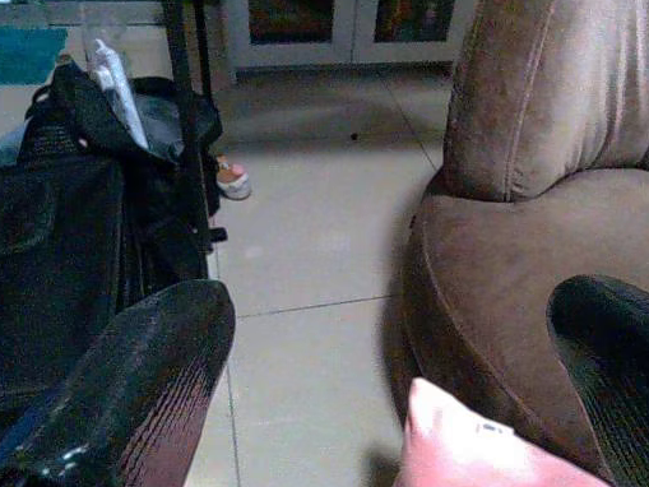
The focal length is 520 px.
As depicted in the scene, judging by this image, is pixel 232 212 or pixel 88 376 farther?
pixel 232 212

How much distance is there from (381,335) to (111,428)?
909 mm

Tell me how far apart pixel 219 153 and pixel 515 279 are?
0.925 meters

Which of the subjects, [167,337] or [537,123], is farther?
[537,123]

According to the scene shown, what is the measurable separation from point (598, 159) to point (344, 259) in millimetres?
525

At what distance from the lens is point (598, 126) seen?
2.159 ft

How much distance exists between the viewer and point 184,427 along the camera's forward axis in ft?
0.254

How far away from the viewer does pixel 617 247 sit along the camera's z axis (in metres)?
0.575

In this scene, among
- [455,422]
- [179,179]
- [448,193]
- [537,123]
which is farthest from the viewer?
[179,179]

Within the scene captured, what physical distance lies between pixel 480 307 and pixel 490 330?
2.8 centimetres

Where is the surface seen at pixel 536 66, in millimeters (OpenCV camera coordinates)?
(229, -191, 546)

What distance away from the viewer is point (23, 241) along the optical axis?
0.776 m

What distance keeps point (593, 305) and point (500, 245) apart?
1.719 ft

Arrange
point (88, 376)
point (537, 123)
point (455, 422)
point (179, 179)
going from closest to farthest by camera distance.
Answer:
point (88, 376) < point (455, 422) < point (537, 123) < point (179, 179)

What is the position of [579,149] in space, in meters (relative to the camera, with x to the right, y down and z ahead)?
(0.337, -0.124, 0.663)

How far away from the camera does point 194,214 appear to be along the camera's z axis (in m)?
1.013

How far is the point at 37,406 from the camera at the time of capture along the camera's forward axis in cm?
6.2

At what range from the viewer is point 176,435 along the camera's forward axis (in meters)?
0.074

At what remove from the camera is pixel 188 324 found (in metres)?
0.080

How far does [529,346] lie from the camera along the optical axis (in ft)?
1.641

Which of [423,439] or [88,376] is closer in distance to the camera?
[88,376]

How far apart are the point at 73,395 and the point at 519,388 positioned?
1.631 feet

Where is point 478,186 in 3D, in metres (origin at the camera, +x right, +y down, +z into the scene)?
(0.194, -0.071, 0.638)
